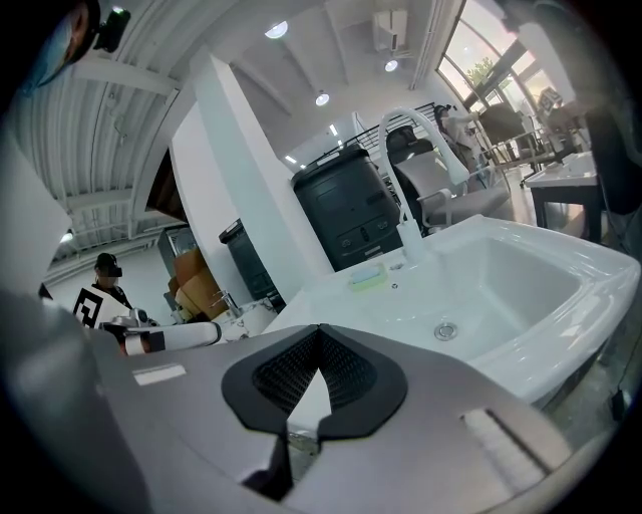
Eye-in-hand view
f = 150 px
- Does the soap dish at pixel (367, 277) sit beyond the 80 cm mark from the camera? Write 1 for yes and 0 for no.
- 0
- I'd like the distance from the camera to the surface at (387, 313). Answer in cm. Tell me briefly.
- The surface at (387, 313) lies at roughly 40.1 cm from the camera.
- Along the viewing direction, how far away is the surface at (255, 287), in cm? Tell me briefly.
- Seen from the camera, the surface at (255, 287) lies at a depth of 115.4 cm.
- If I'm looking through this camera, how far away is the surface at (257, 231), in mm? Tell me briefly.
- The estimated depth of the surface at (257, 231) from the camera is 632 mm.
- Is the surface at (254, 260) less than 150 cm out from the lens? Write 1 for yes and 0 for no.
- 1
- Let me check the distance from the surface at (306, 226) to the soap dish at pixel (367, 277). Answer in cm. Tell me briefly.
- The distance from the surface at (306, 226) to the soap dish at pixel (367, 277) is 43.5 cm.
